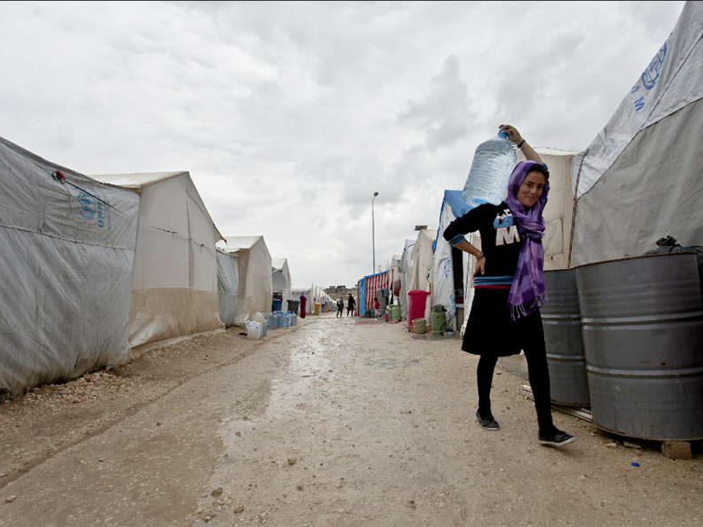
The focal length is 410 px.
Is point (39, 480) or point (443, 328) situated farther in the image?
point (443, 328)

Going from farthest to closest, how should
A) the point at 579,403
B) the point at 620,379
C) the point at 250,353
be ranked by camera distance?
the point at 250,353, the point at 579,403, the point at 620,379

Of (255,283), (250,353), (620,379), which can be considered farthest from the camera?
(255,283)

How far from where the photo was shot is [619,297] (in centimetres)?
226

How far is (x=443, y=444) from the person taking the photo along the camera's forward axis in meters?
2.48

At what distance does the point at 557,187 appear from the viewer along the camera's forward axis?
536cm

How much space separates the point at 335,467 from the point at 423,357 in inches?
165

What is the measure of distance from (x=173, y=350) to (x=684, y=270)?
6742mm

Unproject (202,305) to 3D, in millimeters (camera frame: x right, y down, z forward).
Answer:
(-3172, 895, 8792)

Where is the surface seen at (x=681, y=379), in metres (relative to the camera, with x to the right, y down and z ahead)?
(1.74, 0.62, 2.09)

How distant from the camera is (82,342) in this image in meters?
4.42

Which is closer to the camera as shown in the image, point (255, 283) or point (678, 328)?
point (678, 328)

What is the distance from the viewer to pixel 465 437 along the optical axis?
8.45 ft

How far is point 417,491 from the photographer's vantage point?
191 centimetres

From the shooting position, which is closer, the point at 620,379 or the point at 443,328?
the point at 620,379

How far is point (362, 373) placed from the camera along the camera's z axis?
5002 mm

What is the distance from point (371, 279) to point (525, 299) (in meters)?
23.9

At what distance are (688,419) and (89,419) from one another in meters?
4.06

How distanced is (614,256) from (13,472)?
488 centimetres

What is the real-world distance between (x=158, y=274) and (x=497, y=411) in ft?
18.9

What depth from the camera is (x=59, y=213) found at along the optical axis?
170 inches

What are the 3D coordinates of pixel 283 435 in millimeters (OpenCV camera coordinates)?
(-453, 1153, 2740)

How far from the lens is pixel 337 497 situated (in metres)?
1.87
